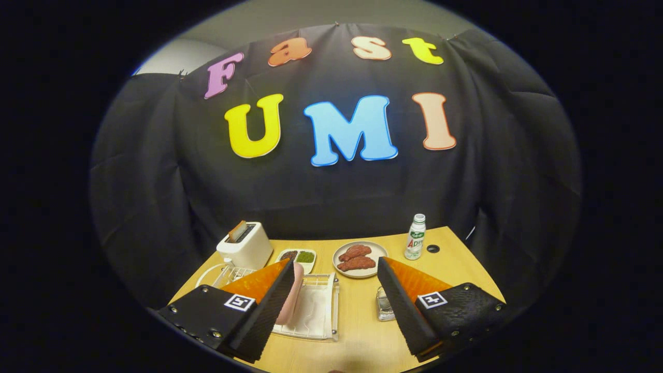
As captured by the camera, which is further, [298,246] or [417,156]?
[298,246]

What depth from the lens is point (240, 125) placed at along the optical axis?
0.621 metres

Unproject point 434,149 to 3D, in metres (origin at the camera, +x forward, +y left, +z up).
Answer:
(0.610, -0.409, 0.210)

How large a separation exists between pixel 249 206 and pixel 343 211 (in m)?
0.451

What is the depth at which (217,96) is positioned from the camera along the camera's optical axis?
0.561 meters

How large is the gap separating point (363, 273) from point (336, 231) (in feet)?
0.956

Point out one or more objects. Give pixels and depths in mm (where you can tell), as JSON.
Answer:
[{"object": "pink plate", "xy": [292, 300]}, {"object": "dish rack", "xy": [316, 311], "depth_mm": 355}]

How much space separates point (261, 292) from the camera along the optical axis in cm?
8.2

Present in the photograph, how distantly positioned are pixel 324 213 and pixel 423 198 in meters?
0.445

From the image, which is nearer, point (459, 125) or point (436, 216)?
point (459, 125)

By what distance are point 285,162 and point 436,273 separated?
0.753 m

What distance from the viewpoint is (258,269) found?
1.715ft

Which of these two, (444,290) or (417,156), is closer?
(444,290)

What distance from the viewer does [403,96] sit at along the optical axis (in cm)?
55.3

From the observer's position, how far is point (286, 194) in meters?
0.719

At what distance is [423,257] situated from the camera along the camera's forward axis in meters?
0.534

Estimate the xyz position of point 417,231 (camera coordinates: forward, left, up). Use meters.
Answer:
(0.483, -0.255, -0.139)

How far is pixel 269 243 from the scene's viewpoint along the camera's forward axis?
2.162 feet
